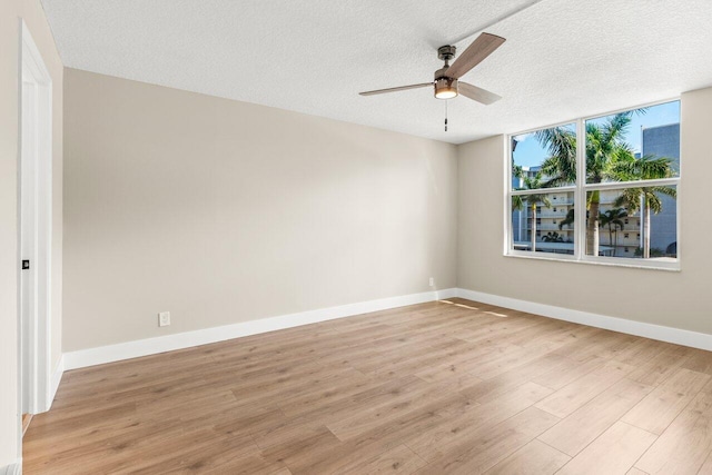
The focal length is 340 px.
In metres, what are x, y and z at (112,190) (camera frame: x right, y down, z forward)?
(-2.15, -0.41, 3.04)

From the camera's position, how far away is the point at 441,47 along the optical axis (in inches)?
101

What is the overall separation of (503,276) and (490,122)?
2185mm

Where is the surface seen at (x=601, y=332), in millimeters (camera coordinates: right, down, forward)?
(2762, 1065, 3883)

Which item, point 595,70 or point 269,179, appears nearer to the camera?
point 595,70

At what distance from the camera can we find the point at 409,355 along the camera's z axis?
3.21 meters

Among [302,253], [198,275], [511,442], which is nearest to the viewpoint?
[511,442]

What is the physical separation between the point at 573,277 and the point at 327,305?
122 inches

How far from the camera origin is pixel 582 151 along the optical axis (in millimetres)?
4301

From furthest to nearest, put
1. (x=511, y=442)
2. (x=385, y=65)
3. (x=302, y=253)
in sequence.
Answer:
1. (x=302, y=253)
2. (x=385, y=65)
3. (x=511, y=442)

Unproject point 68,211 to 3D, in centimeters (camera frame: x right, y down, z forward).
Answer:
(-239, -21, 287)

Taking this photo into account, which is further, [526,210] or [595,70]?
[526,210]

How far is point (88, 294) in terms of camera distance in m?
2.96

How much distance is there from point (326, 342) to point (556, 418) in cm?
210

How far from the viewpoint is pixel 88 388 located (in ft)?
8.32

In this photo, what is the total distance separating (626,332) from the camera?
12.5 ft

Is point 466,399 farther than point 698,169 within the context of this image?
No

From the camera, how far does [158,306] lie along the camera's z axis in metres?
3.26

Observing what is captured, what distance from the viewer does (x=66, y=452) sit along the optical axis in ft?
6.01

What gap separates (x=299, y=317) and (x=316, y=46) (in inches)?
112

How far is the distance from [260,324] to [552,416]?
9.29ft

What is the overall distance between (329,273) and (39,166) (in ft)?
9.46

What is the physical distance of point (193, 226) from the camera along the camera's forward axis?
3422 mm
